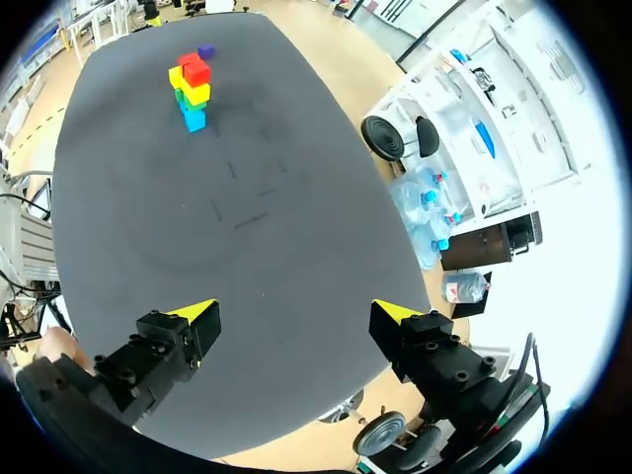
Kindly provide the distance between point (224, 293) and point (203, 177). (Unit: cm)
Around 18.0 cm.

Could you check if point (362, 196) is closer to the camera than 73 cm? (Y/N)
Y.

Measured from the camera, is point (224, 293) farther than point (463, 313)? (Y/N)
N.

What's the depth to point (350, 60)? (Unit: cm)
Around 172.7 cm.

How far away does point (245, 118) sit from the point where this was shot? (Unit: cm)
Around 34.0 cm.

